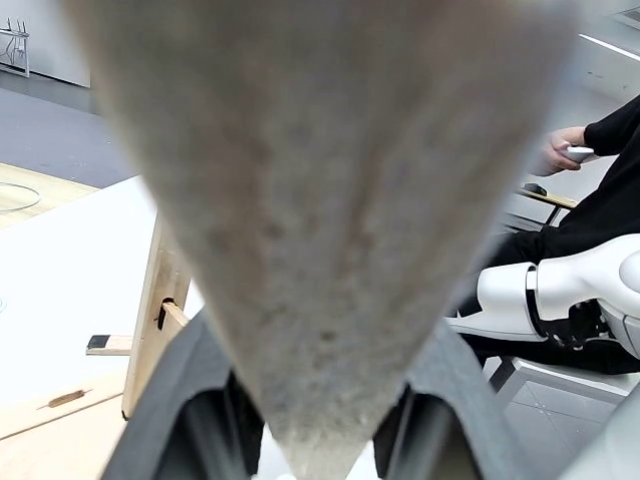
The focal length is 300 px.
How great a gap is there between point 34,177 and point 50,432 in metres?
0.709

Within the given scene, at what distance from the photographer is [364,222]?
0.038 meters

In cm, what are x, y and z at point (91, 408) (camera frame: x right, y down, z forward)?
(-23.7, 17.5, 31.0)

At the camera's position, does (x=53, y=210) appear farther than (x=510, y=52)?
Yes

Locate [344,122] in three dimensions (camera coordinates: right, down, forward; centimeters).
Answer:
(0.3, -1.3, 3.3)

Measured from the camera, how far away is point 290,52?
0.101 ft

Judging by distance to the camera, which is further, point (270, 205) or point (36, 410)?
point (36, 410)

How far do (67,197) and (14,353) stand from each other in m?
0.475

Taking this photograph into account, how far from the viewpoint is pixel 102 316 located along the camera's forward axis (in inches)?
16.45

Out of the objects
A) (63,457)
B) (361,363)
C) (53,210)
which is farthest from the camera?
(53,210)

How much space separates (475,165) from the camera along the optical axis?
0.117 feet

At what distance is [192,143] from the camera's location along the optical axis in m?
0.034

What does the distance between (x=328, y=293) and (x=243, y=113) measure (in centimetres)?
2.5

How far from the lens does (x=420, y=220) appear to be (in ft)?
0.124

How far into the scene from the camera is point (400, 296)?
44 millimetres

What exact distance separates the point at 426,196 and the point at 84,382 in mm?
433

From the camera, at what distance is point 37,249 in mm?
499

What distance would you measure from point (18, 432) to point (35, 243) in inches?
14.15

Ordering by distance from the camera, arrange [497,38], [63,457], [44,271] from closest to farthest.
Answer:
1. [497,38]
2. [63,457]
3. [44,271]

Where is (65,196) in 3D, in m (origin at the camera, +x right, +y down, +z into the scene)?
(-0.576, -0.097, 0.689)

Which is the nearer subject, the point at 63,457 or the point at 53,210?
the point at 63,457

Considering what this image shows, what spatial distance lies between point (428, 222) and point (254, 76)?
26 millimetres

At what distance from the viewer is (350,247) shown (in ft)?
0.129
